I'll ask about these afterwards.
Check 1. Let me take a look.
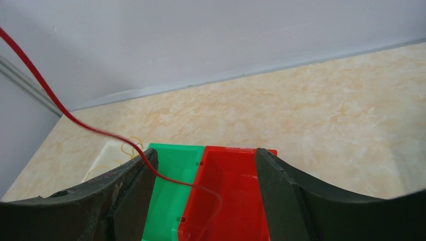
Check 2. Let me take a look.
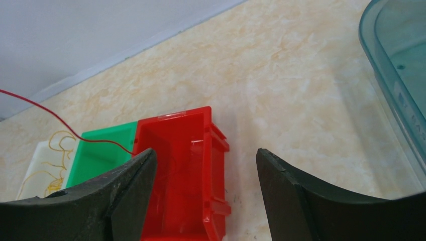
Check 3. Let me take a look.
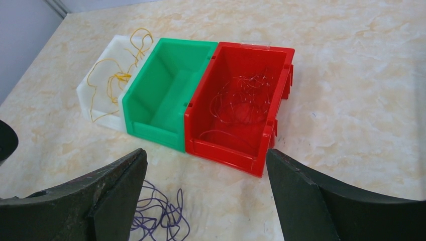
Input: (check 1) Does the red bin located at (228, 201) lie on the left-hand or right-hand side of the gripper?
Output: right
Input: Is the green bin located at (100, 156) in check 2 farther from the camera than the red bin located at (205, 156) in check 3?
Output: yes
